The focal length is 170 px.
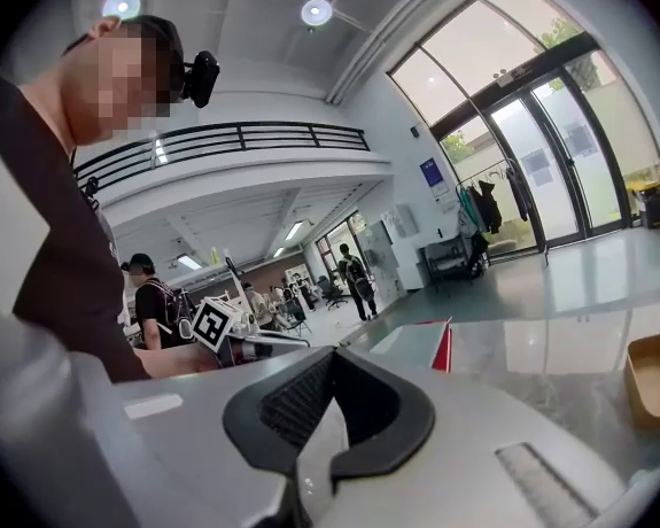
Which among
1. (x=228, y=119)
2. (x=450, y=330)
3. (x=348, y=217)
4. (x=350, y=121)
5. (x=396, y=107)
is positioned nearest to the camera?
(x=450, y=330)

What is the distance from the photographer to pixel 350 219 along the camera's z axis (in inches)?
186.27

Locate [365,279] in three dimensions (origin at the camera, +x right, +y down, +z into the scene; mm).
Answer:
(649, 284, 3118)

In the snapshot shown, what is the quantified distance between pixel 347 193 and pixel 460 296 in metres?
3.173

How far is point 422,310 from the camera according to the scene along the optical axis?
87.34 inches

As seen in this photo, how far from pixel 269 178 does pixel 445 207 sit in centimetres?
279.2

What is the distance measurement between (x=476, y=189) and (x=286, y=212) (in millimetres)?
3339

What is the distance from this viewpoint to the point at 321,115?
9.714 ft

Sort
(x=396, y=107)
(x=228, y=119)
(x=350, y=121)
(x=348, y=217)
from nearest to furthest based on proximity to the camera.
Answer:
1. (x=228, y=119)
2. (x=396, y=107)
3. (x=350, y=121)
4. (x=348, y=217)

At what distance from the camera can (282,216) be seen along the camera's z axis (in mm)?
3513

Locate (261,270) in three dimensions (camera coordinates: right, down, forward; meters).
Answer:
(-1.875, 0.173, 4.563)

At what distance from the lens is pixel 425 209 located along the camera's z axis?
9.372 ft

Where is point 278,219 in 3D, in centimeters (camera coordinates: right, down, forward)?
(-117.5, -100.0, 379.8)

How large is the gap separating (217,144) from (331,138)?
199.1 centimetres

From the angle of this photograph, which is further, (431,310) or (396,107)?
(396,107)

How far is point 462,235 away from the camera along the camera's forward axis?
96.03 inches

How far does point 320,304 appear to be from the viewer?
4.965 meters

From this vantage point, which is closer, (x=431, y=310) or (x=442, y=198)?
(x=431, y=310)

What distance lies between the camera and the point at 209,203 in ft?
5.836

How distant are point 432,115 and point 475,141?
37.07 inches

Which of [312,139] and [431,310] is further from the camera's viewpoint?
[312,139]

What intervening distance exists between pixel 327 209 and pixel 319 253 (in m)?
1.256

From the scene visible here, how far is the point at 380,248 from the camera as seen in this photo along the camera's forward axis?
11.681 ft
